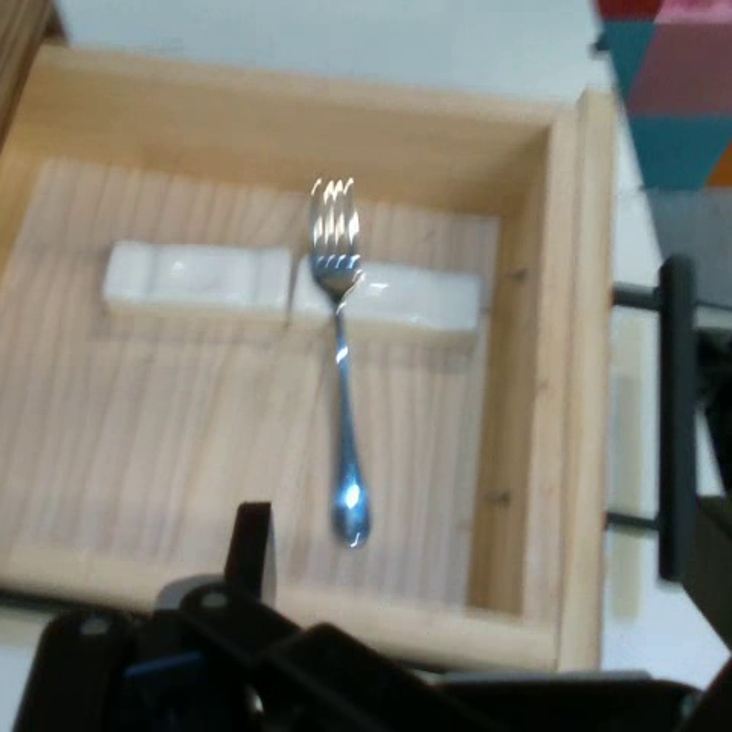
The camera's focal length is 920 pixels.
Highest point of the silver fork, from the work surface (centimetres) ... 5.7
